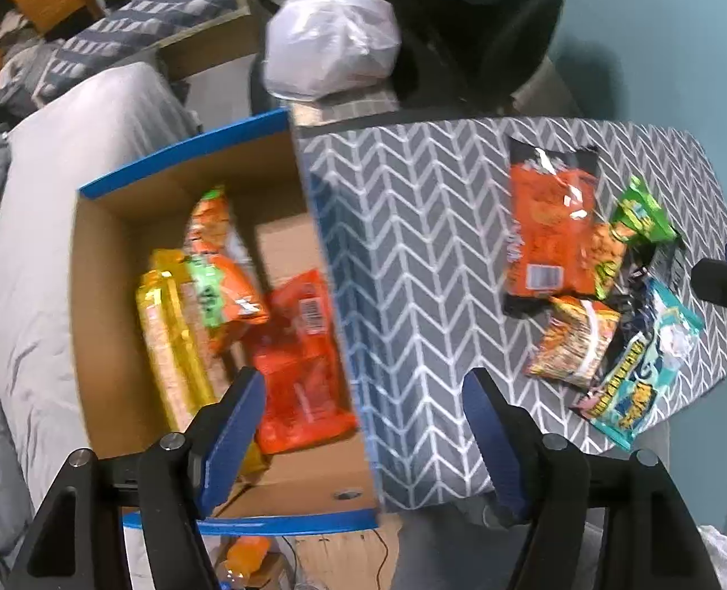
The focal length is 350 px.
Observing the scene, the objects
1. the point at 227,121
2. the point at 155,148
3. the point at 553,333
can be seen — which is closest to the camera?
the point at 553,333

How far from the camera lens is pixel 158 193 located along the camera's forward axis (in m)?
0.282

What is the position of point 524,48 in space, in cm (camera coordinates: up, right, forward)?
(41.7, 27.8, 43.5)

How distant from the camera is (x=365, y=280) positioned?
32.1 centimetres

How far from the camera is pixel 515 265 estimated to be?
29.8 cm

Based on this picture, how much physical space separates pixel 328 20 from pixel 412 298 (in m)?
0.503

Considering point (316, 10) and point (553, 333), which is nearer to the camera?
point (553, 333)

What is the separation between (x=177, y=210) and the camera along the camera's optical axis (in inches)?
12.79

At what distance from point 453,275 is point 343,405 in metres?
0.155

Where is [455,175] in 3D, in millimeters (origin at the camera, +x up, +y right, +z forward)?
(123, 96, 337)

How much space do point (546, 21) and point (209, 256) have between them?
596 mm

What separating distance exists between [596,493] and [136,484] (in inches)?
4.48

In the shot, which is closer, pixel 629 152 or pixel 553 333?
pixel 553 333

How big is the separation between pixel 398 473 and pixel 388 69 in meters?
0.638

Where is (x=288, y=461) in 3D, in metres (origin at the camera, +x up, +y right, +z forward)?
(-0.156, -0.070, 0.293)

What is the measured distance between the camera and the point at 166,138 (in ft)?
2.891

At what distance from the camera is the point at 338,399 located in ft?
0.916

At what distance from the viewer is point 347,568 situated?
34.49 inches

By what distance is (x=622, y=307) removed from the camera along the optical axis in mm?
280

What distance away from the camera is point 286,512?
0.213 m

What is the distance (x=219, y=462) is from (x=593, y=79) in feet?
3.054

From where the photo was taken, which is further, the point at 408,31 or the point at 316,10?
the point at 408,31

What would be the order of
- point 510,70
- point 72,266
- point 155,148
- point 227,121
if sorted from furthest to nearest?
1. point 227,121
2. point 155,148
3. point 510,70
4. point 72,266
